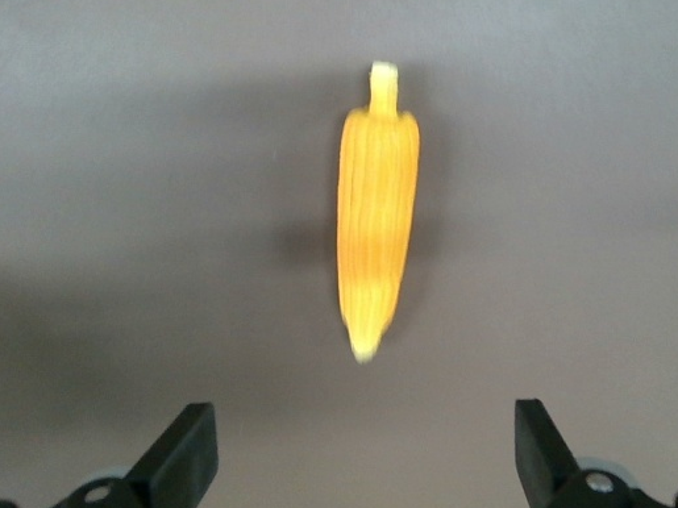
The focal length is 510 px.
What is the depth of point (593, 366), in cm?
40.0
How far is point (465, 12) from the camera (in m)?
0.323
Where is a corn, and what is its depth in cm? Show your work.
Pixel: (375, 213)
Edge pixels: (337, 210), (414, 215)
Size in pixels = √((414 - 337)² + (215 - 210)²) = 77 px
Real size ≈ 5.2 cm
Depth = focal length · real size / size in pixels = 510 · 5.2 / 77 = 34.4 cm
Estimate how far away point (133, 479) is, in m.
0.113
